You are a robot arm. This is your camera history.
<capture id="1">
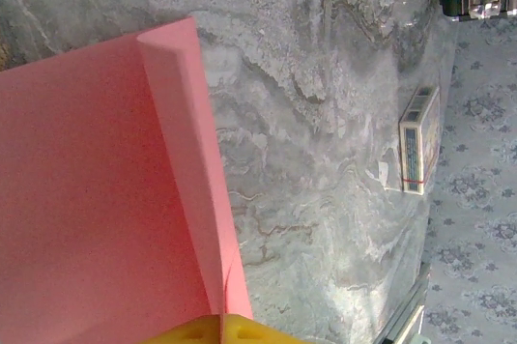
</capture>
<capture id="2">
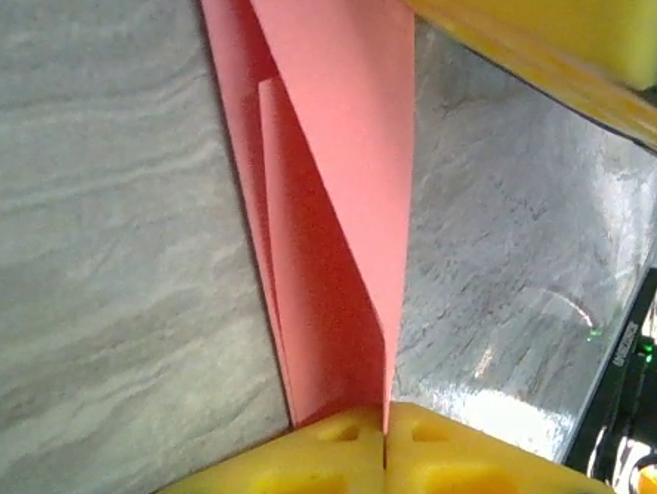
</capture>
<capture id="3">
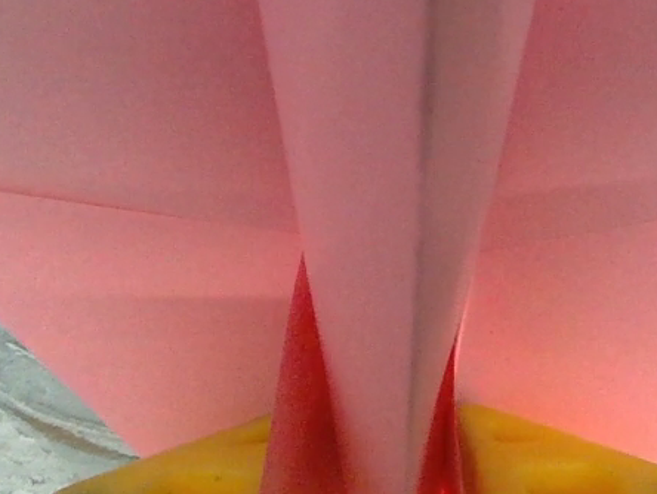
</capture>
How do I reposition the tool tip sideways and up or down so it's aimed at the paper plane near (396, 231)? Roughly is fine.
0 cm right, 4 cm up
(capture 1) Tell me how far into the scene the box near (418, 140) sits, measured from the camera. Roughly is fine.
34 cm
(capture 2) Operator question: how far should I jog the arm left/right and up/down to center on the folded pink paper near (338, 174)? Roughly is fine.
1 cm left, 4 cm up
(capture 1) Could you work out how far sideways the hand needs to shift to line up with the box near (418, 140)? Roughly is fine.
18 cm right
